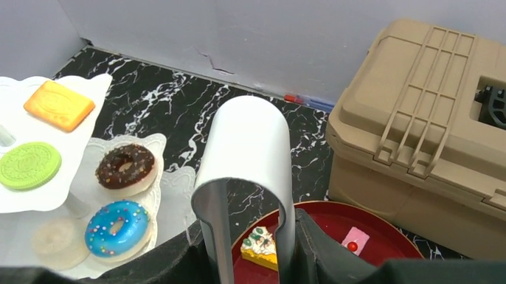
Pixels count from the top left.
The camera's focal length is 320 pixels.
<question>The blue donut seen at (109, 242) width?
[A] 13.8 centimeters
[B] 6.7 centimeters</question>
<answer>[B] 6.7 centimeters</answer>
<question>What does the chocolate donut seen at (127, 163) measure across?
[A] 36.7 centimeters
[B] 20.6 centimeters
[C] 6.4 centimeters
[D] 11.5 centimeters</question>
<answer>[C] 6.4 centimeters</answer>
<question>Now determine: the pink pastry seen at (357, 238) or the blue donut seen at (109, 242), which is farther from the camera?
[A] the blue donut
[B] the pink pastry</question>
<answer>[B] the pink pastry</answer>
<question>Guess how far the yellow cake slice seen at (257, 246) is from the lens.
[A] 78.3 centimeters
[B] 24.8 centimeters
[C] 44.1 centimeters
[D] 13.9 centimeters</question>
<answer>[C] 44.1 centimeters</answer>
